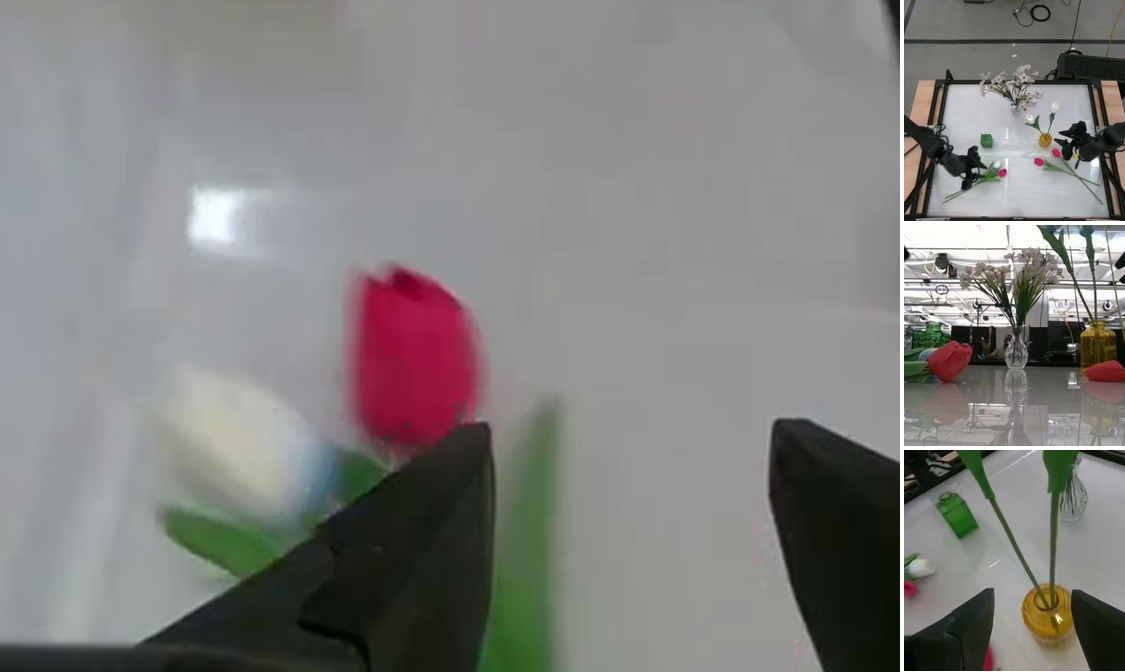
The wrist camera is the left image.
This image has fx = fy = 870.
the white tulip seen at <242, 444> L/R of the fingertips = left
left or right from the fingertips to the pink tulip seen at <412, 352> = left
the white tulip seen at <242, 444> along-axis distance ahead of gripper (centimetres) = 8
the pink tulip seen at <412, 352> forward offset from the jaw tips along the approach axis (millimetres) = 105
